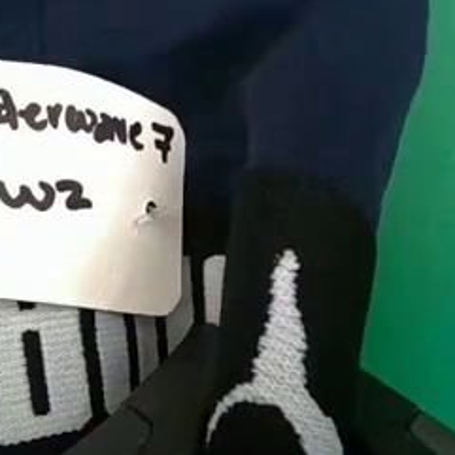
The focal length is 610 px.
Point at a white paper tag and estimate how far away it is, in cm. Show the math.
Location: (23, 182)
Edge pixels: (16, 299), (39, 64)
Span in the image = sqrt((39 - 16)^2 + (299 - 64)^2) = 236 px
Real span: about 4.1 cm
Distance = focal length * real span / span in the image = 610 * 4.1 / 236 = 10.6 cm
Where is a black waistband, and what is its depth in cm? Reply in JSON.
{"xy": [278, 312], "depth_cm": 7.0}
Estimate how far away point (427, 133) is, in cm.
10.2
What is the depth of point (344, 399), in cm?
7.2
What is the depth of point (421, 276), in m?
0.10
